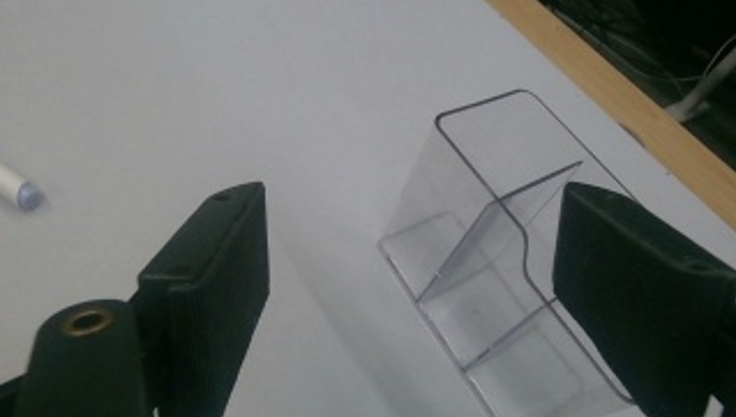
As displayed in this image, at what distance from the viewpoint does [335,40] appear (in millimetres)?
383

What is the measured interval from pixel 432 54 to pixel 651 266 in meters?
0.347

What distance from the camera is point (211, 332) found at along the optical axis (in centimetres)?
6.8

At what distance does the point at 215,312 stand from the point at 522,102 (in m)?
0.190

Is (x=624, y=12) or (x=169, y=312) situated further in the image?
(x=624, y=12)

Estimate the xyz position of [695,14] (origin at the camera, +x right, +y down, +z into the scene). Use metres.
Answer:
(1.045, -0.619, 1.578)

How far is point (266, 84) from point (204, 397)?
11.61 inches

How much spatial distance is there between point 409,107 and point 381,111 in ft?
0.074

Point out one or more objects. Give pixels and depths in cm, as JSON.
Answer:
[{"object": "box", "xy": [494, 289], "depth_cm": 21.4}]

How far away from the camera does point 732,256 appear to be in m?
0.345

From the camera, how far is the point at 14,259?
0.757 ft

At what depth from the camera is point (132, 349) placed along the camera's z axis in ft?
0.192

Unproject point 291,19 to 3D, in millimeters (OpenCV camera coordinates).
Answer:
(-60, -149, 385)

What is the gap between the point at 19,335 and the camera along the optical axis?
213mm

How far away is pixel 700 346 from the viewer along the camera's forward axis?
0.077m

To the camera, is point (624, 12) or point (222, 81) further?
point (624, 12)

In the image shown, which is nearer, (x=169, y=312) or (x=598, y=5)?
(x=169, y=312)

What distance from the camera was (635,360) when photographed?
8.5cm
